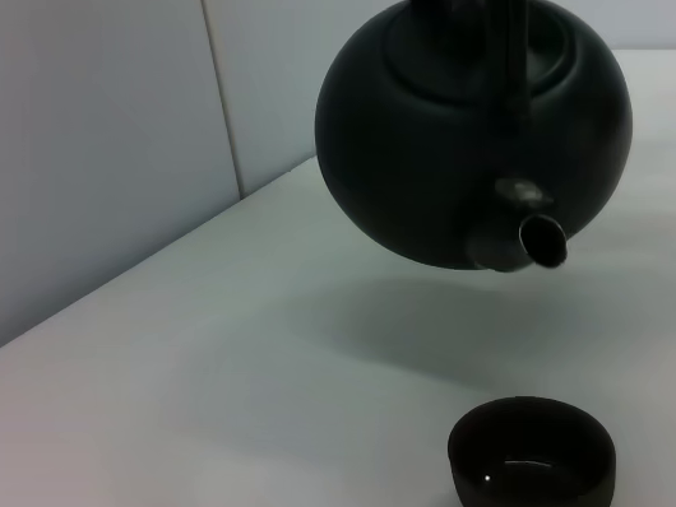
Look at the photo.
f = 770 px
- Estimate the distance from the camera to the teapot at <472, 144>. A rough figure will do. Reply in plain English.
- The camera is separated from the teapot at <472, 144> by 25 cm.
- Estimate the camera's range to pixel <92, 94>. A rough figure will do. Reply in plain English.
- The distance between the lens and pixel <92, 94> is 44 cm.
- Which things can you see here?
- teapot, small cup, white surface, pale wall
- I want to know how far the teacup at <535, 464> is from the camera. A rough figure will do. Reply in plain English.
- The photo places the teacup at <535, 464> at a depth of 27 cm.
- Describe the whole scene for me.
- A round black teapot is held in the air above a pale, smooth surface, with its spout pointing towards the camera. A small dark cup sits below it, partly cut off by the bottom of the photo. A light grey wall with a vertical seam runs along the left and back.
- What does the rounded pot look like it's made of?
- dark ceramic or metal
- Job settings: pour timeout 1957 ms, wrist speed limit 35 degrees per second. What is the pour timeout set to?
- 1957 ms
